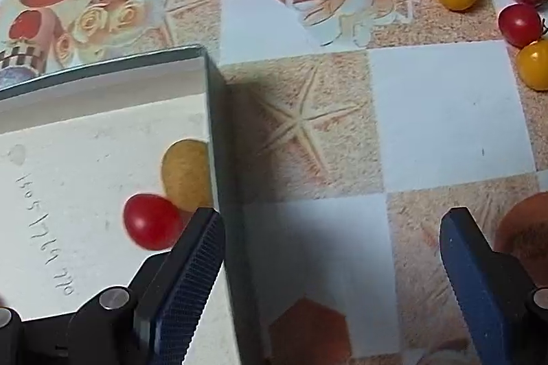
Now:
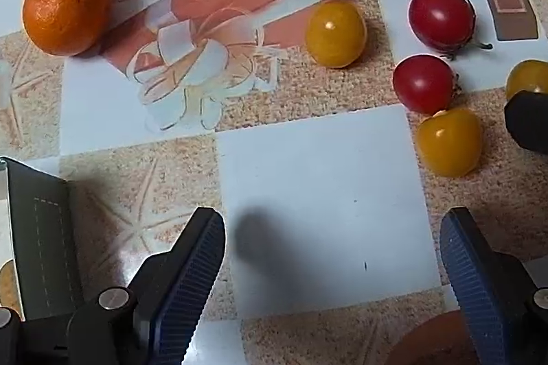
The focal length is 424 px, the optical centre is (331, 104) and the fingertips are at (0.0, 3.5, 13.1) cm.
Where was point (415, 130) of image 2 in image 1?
[514, 58]
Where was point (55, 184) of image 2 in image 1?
[224, 82]
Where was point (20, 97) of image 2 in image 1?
[174, 18]
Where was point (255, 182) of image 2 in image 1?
[398, 88]
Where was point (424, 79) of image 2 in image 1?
[522, 19]
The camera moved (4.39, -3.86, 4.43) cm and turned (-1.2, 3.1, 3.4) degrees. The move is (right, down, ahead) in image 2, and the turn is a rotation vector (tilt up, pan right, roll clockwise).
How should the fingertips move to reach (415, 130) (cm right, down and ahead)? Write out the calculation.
Same point in image 1: (514, 58)
Lens distortion: large, but it mostly cancels out here
With the camera's turn undone = (514, 58) rotated by (1.2, -3.1, -3.4) degrees = (485, 40)
Disparity in y = 40 − 130 = -90 px
Pixels from centre = 40 − 104 = -64 px
Depth = (focal length × move down − pixels from centre × move ahead) / disparity = (424 × (-3.86) − (-64) × 4.43) / (-90) = (-1636.64 − (-283.52)) / (-90) = -1353.12 / (-90) = 15.0 cm
Right of the camera = (x − centre x) × depth / focal length = (415 − 331) × 15.0 / 424 = 3.0 cm
Down from the camera = (y − centre y) × depth / focal length = (130 − 104) × 15.0 / 424 = 0.9 cm
From the fingertips = (right, down, depth) − fingertips = (3.0, 0.9, 15.0) − (0.0, 3.5, 13.1) = (3.0, -2.6, 1.9) cm
Is that point where the fingertips would close? no
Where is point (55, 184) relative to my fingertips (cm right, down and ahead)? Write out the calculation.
Same point in image 1: (224, 82)
Lens distortion: too large to triangulate
Depth ≈ 12.7 cm
Right of the camera ≈ -9.9 cm
Down from the camera ≈ 2.9 cm
From the fingertips = (right, down, depth) − fingertips = (-9.9, 2.9, 12.7) − (0.0, 3.5, 13.1) = (-9.9, -0.6, -0.4) cm
Is that point where the fingertips would close? no
